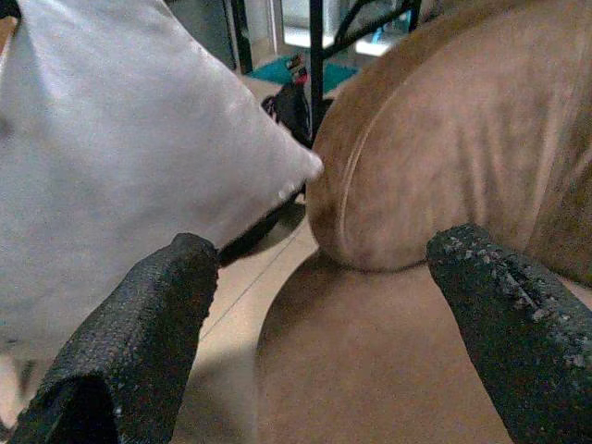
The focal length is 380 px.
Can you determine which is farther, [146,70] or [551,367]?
[146,70]

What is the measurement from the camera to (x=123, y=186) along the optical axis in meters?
0.276

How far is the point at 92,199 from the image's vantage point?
10.67 inches

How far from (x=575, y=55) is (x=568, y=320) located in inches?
20.51

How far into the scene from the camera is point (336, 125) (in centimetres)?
48.8

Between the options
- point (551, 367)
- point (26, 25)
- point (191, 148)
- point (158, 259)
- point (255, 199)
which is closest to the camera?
point (551, 367)

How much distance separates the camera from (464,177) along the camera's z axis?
490mm

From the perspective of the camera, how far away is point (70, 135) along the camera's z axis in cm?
24.6

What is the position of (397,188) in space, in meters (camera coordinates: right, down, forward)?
(0.134, -0.040, 0.476)

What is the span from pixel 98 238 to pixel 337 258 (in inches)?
13.47

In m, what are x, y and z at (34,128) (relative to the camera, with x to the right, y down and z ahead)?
(-0.161, -0.058, 0.238)

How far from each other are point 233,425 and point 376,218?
0.586 m

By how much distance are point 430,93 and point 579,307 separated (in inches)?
17.20

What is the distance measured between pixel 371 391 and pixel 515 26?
458 millimetres

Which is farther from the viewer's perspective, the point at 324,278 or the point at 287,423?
the point at 324,278

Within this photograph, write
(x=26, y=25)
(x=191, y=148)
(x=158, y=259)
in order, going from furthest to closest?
(x=191, y=148)
(x=26, y=25)
(x=158, y=259)

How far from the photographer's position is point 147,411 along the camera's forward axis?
0.210 ft

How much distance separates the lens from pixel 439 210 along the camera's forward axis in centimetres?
50.6

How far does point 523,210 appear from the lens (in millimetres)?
511

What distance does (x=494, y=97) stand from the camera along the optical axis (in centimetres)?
45.7

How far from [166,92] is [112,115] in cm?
3.9

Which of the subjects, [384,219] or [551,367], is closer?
[551,367]

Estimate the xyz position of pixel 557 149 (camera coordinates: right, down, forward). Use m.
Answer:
(0.335, -0.089, 0.471)
